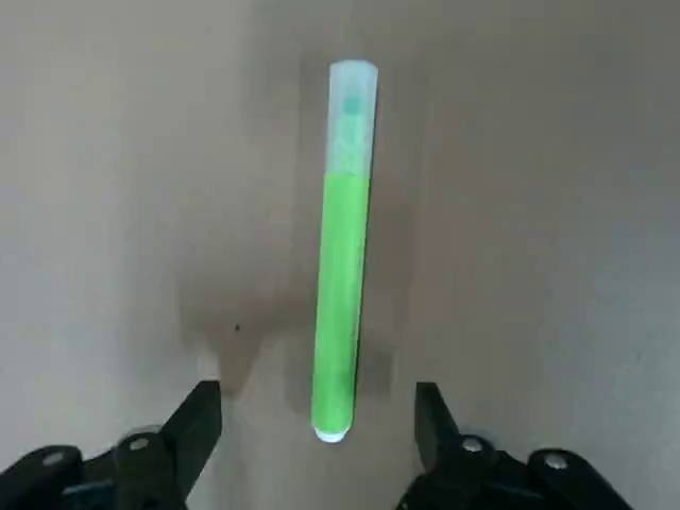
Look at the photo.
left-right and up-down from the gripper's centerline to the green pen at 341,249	0in to the right, 2in up
